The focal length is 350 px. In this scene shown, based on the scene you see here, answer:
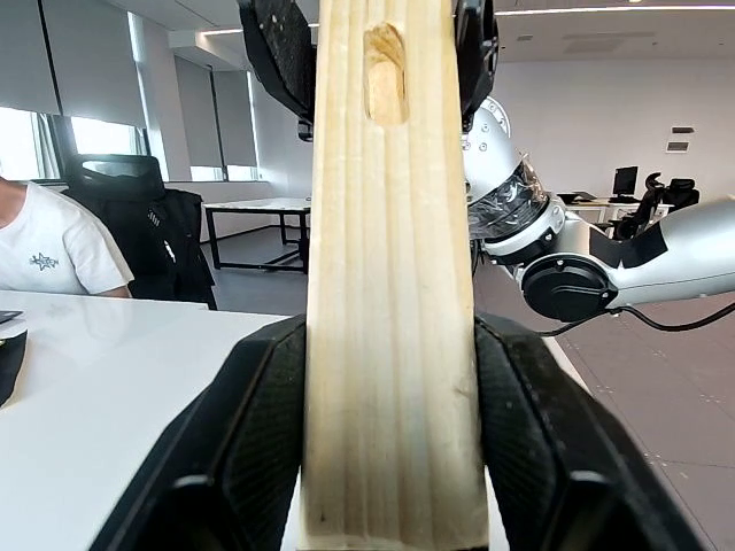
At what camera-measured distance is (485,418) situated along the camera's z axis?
76mm

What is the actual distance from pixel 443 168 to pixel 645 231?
0.30 metres

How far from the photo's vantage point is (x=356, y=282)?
86mm

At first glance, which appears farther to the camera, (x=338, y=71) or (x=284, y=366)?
(x=338, y=71)

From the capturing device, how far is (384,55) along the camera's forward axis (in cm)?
10.4

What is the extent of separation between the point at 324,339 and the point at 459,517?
0.05m

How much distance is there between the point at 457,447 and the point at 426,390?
0.01 metres

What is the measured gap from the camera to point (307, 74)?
0.13 m

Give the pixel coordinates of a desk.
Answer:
(257, 208)

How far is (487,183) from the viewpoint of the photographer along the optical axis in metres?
0.27

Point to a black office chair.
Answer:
(120, 184)

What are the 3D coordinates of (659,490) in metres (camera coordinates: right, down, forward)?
(0.039, 0.026, 0.047)

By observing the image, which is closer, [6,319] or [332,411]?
[332,411]

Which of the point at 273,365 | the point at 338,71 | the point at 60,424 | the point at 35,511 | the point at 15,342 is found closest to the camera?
the point at 273,365

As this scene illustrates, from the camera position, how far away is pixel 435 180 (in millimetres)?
92

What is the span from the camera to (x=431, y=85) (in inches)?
3.90

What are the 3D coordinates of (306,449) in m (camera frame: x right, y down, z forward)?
(-0.016, 0.034, 0.078)

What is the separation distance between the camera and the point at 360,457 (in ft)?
0.25

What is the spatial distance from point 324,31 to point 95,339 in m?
0.74
